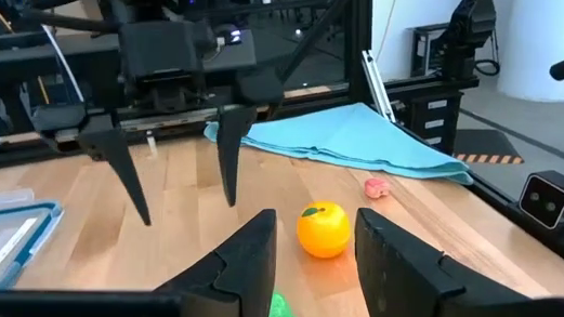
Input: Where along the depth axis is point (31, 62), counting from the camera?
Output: 855 mm.
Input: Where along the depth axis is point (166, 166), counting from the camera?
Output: 559 mm.
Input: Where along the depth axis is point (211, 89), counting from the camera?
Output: 292 mm.
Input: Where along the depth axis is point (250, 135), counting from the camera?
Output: 609 mm.
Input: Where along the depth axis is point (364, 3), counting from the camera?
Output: 628 mm.
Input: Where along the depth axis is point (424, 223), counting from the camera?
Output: 378 mm.
